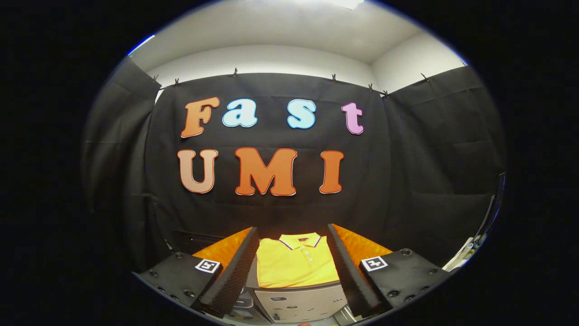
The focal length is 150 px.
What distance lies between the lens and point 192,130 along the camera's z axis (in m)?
0.783

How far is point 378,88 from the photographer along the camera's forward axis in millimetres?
1148

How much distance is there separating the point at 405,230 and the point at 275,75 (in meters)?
1.708

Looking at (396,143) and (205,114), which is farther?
(396,143)

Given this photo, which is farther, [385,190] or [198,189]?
[385,190]

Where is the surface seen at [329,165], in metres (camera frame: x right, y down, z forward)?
(0.233, 0.002, 0.918)

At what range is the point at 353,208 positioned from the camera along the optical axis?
0.936 m

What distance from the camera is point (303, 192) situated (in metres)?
0.888

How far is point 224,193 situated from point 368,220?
1.067 metres

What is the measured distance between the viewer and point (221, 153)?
819mm

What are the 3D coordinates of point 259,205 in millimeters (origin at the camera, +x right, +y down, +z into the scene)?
(-210, 282, 847)

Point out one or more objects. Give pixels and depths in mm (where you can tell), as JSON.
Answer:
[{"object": "pale-fronted appliance", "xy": [301, 304]}, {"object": "folded yellow polo shirt", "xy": [296, 267], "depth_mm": 356}]

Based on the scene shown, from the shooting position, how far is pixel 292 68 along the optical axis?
99.1 cm

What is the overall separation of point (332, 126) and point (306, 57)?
92.8cm

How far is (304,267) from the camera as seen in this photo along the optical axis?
35.5cm

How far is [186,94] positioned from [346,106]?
4.173ft

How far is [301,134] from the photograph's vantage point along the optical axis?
2.938ft
